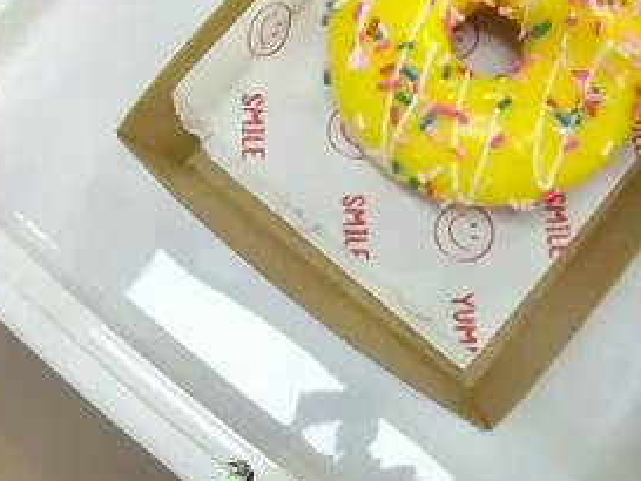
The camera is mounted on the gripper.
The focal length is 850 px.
- At what distance from the camera does the spot at [517, 109] appear?
- 220 mm
- How far does the yellow sprinkled donut at [484, 52] lie from the point of view of this shot?
- 240 mm
- Give an estimate of the distance between the spot at [517, 109] and the yellow sprinkled donut at [484, 52].
- 28 mm
- Compute the norm of the vector from the spot at [172, 313] to the spot at [116, 355].
- 23 mm
- Tell me the distance between the camera and the spot at [421, 414].
- 238 mm
- Estimate the true distance between the spot at [130, 378] and the spot at [421, 414].
- 82 mm
